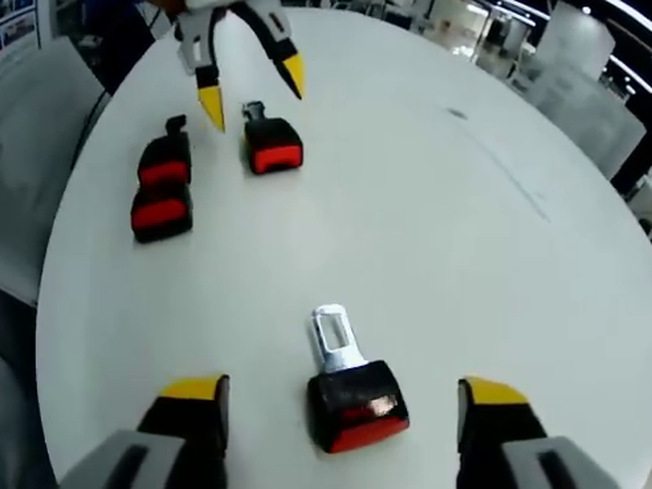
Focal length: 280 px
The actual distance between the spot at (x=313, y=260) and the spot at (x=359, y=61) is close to 53.1 cm.
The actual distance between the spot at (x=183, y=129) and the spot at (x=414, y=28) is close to 579.8 cm.
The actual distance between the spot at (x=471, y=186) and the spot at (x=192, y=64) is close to 32.8 cm.
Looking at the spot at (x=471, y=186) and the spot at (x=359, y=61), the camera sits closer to the spot at (x=471, y=186).
